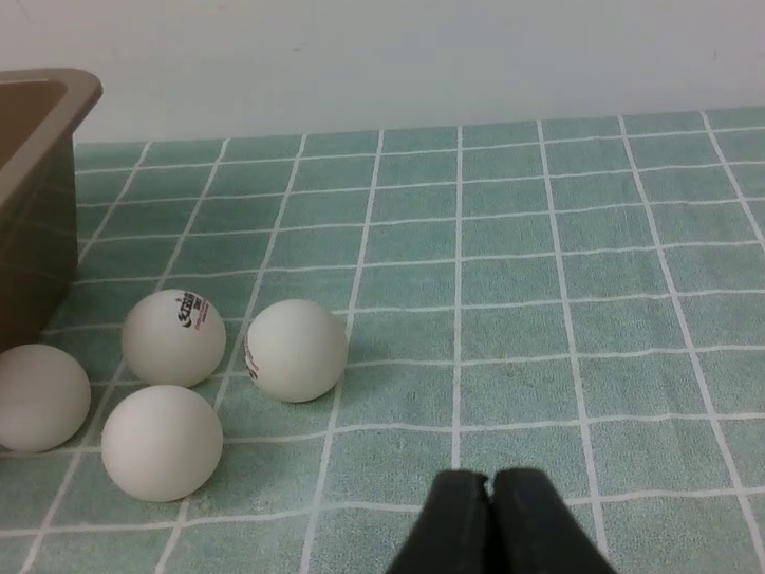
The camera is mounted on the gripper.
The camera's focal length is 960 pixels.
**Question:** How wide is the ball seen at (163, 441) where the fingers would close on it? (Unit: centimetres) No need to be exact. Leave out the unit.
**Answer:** 4

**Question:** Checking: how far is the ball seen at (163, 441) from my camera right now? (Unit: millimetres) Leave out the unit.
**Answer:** 322

